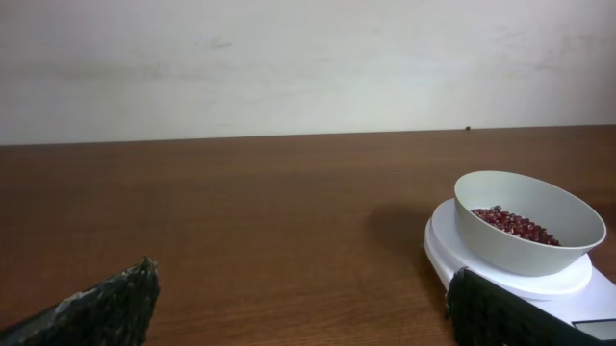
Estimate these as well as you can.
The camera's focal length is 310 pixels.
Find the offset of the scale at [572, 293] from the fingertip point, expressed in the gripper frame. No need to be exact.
23cm right, then 14cm down, then 13cm forward
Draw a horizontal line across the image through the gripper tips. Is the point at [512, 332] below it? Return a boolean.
True
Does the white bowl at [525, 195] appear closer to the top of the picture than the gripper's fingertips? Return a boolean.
True
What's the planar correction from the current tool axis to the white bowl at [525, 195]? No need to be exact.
23cm right, then 10cm down
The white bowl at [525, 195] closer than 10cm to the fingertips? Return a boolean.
False
